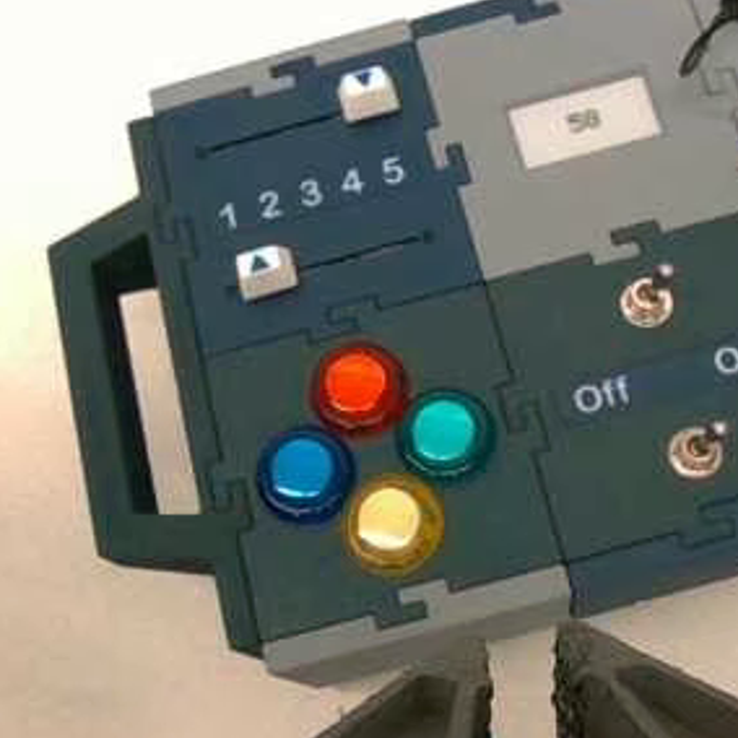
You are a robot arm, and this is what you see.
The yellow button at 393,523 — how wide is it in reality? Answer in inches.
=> My estimate is 1.2 in.
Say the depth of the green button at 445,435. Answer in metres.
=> About 0.353 m from the camera.
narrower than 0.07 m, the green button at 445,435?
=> yes
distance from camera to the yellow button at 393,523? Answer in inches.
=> Approximately 13.6 in.
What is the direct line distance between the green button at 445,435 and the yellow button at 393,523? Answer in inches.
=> Around 1.3 in, point to point.
